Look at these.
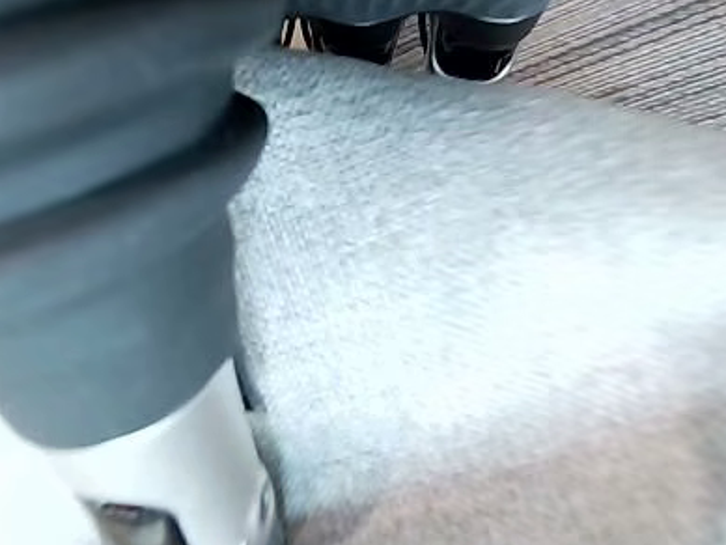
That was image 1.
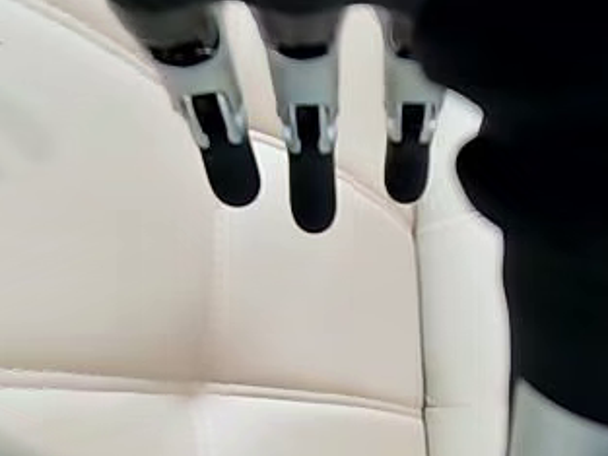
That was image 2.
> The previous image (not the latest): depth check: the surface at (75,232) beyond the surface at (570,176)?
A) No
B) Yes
A
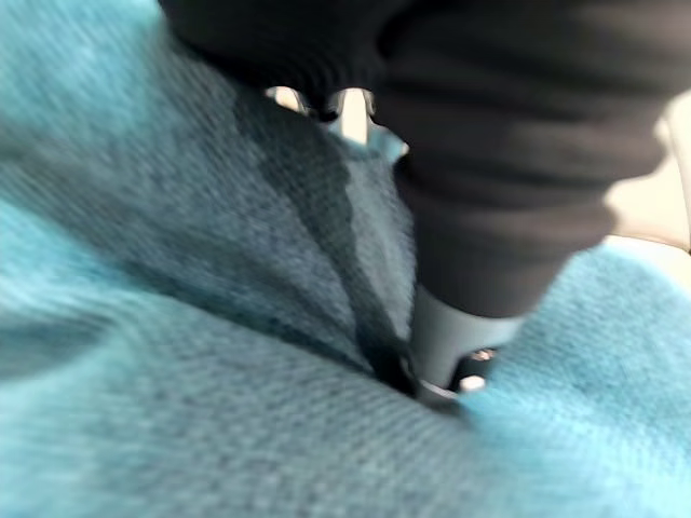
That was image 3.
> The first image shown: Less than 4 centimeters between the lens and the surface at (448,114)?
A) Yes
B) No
B
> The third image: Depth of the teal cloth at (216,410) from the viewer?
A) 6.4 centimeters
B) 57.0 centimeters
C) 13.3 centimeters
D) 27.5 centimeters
A
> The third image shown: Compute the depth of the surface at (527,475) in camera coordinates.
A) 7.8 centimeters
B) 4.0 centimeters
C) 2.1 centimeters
A
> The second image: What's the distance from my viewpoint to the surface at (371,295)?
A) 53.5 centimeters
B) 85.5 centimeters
A
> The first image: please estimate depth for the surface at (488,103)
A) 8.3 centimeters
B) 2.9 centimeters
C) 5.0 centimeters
A
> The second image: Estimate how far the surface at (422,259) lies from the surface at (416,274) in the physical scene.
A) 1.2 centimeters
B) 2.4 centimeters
B
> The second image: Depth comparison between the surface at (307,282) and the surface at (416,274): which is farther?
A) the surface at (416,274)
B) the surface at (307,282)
A
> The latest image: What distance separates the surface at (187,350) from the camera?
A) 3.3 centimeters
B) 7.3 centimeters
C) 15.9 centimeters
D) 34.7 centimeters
B
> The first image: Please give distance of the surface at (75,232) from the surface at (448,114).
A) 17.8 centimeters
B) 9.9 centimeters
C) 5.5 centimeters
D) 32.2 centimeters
C
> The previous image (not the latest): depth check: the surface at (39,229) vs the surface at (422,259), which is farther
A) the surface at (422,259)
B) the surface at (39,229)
A
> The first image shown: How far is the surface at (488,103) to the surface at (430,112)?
0.9 centimeters
